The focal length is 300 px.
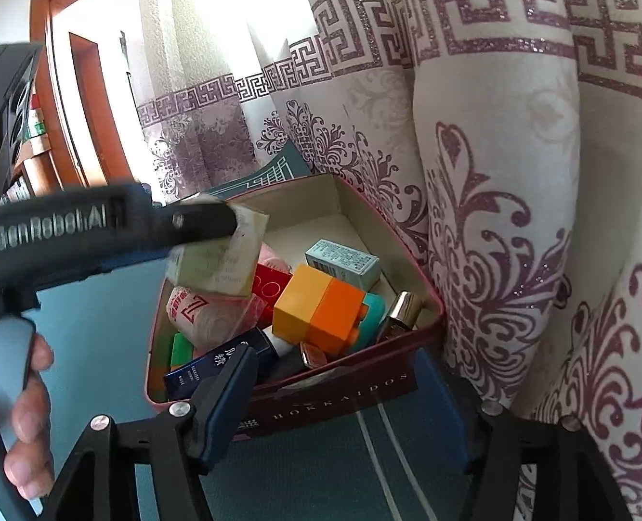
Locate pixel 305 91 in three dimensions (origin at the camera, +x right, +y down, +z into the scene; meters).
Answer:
(-0.018, -0.176, 0.272)

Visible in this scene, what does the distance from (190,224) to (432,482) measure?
6.85 inches

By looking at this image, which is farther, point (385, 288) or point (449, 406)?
point (385, 288)

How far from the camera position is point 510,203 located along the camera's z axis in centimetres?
6.6

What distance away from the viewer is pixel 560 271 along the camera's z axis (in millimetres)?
71

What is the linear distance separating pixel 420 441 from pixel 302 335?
93mm

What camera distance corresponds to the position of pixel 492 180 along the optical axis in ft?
0.222

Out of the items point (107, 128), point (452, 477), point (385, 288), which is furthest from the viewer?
point (107, 128)

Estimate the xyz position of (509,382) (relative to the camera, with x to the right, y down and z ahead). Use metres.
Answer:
(0.081, 0.052, 0.101)

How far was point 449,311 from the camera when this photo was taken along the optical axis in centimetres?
13.4

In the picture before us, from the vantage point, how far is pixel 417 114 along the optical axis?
0.367ft

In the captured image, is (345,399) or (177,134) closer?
(345,399)

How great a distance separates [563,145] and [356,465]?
172 mm

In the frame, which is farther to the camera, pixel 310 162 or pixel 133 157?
pixel 133 157

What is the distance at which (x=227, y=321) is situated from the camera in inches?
6.66

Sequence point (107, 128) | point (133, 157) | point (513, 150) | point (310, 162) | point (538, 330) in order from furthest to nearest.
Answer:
point (133, 157)
point (107, 128)
point (310, 162)
point (538, 330)
point (513, 150)

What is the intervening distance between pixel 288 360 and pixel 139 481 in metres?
0.156

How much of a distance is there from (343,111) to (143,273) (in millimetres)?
321

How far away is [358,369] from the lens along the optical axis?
0.138m

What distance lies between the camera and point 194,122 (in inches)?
19.26

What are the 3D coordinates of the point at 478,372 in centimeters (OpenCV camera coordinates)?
(7.0, 5.0, 11.2)

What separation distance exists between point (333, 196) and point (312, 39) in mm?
182

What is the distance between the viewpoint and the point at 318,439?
155 mm
